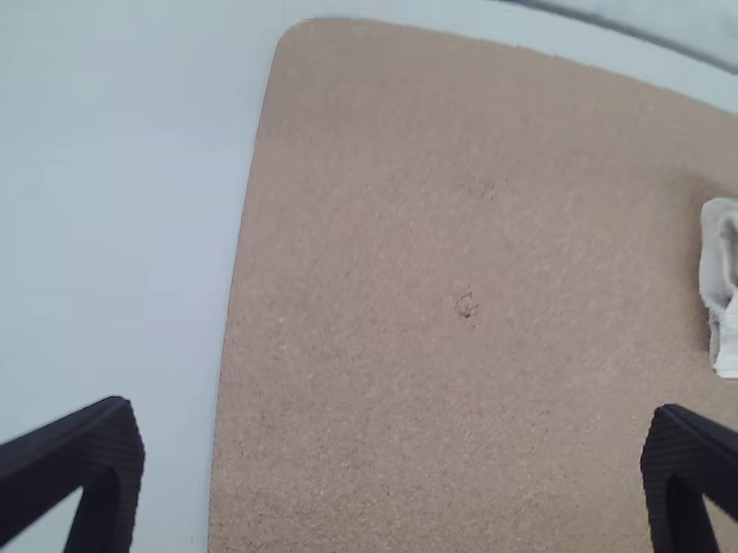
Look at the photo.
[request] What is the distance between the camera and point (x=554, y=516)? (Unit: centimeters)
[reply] The camera is 29.8 cm from point (x=554, y=516).
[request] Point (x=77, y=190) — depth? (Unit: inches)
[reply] Its depth is about 12.3 in.
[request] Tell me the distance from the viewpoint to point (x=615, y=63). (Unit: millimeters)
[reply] About 420 mm.
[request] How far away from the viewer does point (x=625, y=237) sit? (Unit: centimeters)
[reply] Maybe 36.5 cm.
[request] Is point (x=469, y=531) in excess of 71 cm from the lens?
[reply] no
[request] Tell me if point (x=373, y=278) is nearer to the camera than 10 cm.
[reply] no
